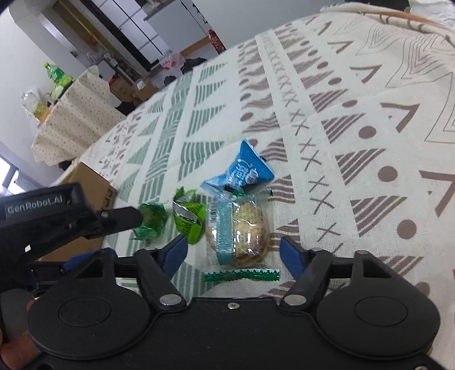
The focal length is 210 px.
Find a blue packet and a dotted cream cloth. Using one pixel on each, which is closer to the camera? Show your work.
Blue packet: at (248, 168), depth ≈ 18.8 cm
Dotted cream cloth: at (84, 114), depth ≈ 74.7 cm
Depths: 18.8 < 74.7
Closer to the camera: blue packet
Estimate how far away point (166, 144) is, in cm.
34.2
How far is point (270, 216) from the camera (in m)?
0.177
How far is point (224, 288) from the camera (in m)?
0.160
